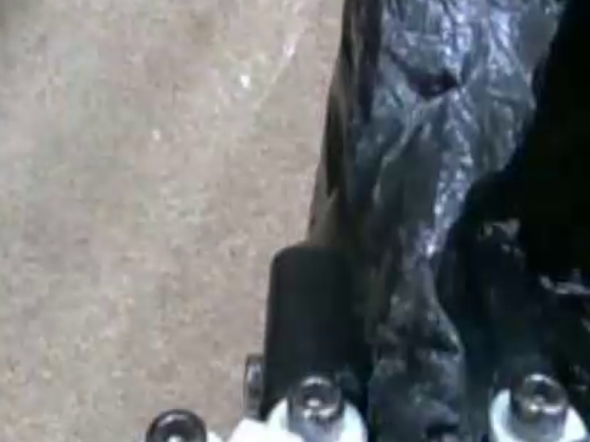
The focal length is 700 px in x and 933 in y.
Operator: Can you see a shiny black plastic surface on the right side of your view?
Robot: Yes, there is one.
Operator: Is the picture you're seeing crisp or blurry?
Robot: Rather blurry
Operator: what depth is the point at (427, 287) at
Robot: 0.098 m
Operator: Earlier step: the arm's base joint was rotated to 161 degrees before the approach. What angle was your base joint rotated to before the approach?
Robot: It was rotated to 161 degrees.
Operator: i need the depth for the point at (448, 81)
Robot: 0.110 m
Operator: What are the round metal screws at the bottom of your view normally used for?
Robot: Fastening parts together
